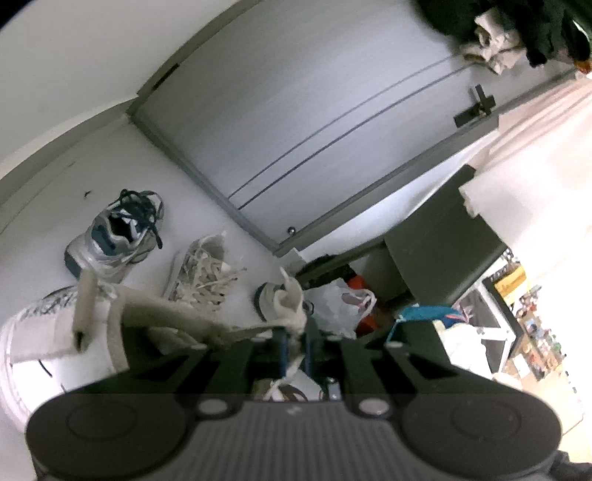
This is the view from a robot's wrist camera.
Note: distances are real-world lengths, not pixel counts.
what is distance between point (219, 463) and point (122, 86)
Answer:
I'd say 68.9 centimetres.
Quick one: depth of point (296, 171)?
Answer:
80.2 centimetres from the camera.
In terms of distance from the camera, does point (343, 274) exceed point (219, 463)?
Answer:
Yes
Is point (122, 86) less than 80 centimetres out from the lens?
Answer:
Yes
